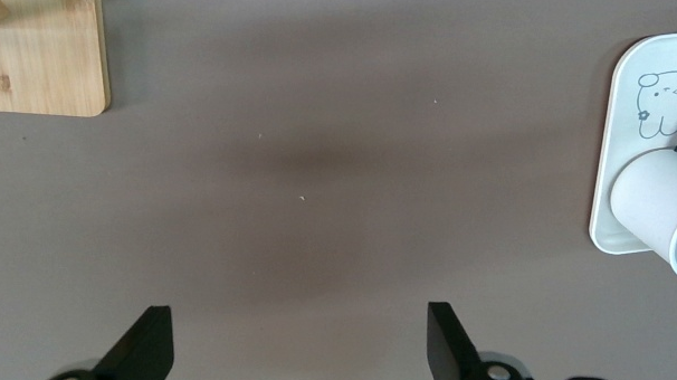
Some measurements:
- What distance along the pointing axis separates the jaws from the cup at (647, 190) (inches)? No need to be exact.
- It's 8 inches.
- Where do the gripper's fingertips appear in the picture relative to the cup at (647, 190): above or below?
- The gripper's fingertips appear below the cup at (647, 190) in the picture.
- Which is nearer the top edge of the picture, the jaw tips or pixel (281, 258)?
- Pixel (281, 258) is nearer the top of the picture than the jaw tips.
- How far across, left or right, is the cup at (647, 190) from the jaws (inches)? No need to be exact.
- I'd say 11 inches to the right.
